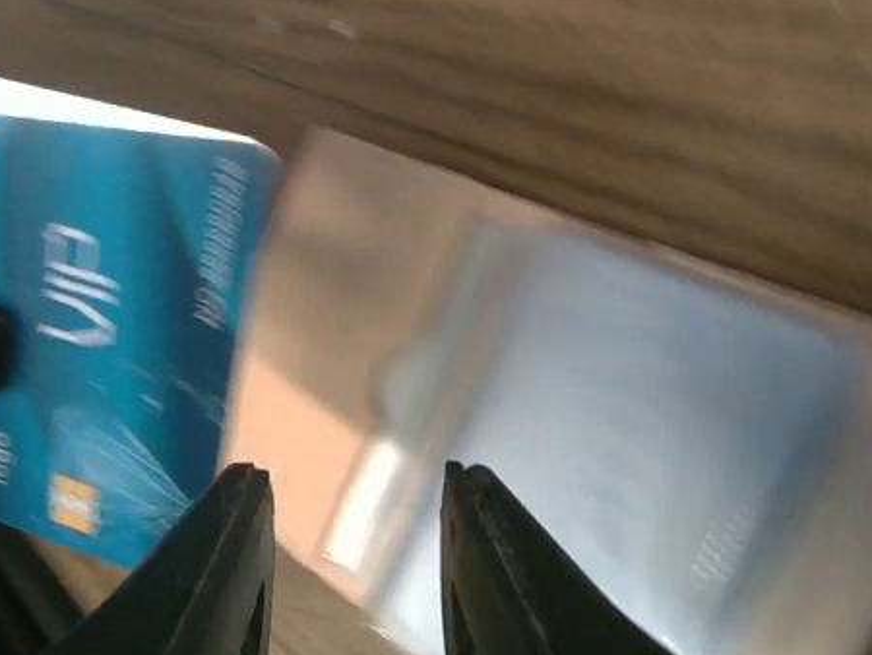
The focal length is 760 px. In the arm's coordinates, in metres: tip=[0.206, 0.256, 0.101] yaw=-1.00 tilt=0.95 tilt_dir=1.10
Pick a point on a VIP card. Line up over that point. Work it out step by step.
VIP card: pixel (97, 295)
Going straight down, the gripper lands at: (567, 508)
Error right in the image: about -0.044 m
Error up in the image: about 0.033 m
Image right, in the arm's axes = (cos(yaw), sin(yaw)) = (cos(-1.00), sin(-1.00)) = (0.540, -0.841)
Image up, in the arm's axes = (-sin(yaw), cos(yaw)) = (0.841, 0.540)
Move = error right * image right + error up * image up = -0.044 * (0.540, -0.841) + 0.033 * (0.841, 0.540) = (0.004, 0.055) m
Target = tip + move = (0.206, 0.256) + (0.004, 0.055) = (0.210, 0.311) m
Distance to move = sqrt(0.004^2 + 0.055^2) = 0.055 m
Lined up already (within 0.02 m)? 0.055 >= 0.02, so no
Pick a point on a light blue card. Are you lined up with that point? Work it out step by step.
Light blue card: pixel (640, 431)
Going straight down, the gripper lands at: (567, 508)
Error right in the image: about 0.016 m
Error up in the image: about 0.014 m
Image right, in the arm's axes = (cos(yaw), sin(yaw)) = (cos(-1.00), sin(-1.00)) = (0.540, -0.841)
Image up, in the arm's axes = (-sin(yaw), cos(yaw)) = (0.841, 0.540)
Move = error right * image right + error up * image up = 0.016 * (0.540, -0.841) + 0.014 * (0.841, 0.540) = (0.020, -0.006) m
Target = tip + move = (0.206, 0.256) + (0.020, -0.006) = (0.226, 0.250) m
Distance to move = sqrt(0.020^2 + (-0.006)^2) = 0.021 m
Lined up (within 0.02 m)? 0.021 >= 0.02, so no
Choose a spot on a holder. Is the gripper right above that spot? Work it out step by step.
Holder: pixel (311, 334)
Going straight down, the gripper lands at: (567, 508)
Error right in the image: about -0.068 m
Error up in the image: about 0.045 m
Image right, in the arm's axes = (cos(yaw), sin(yaw)) = (cos(-1.00), sin(-1.00)) = (0.540, -0.841)
Image up, in the arm's axes = (-sin(yaw), cos(yaw)) = (0.841, 0.540)
Move = error right * image right + error up * image up = -0.068 * (0.540, -0.841) + 0.045 * (0.841, 0.540) = (0.001, 0.081) m
Target = tip + move = (0.206, 0.256) + (0.001, 0.081) = (0.207, 0.337) m
Distance to move = sqrt(0.001^2 + 0.081^2) = 0.081 m
Lined up (within 0.02 m)? 0.081 >= 0.02, so no
